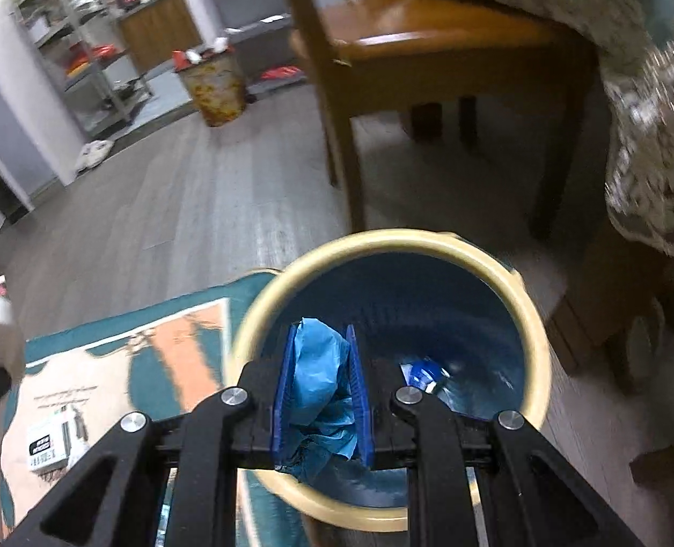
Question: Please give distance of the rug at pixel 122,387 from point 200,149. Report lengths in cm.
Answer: 100.4 cm

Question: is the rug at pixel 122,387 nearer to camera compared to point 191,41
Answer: Yes

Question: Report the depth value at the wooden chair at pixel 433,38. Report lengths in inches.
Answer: 10.1 in

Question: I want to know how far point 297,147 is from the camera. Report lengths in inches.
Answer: 36.4 in

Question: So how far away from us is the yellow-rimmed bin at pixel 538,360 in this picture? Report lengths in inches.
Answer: 8.2 in

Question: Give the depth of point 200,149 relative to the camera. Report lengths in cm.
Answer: 108.1 cm

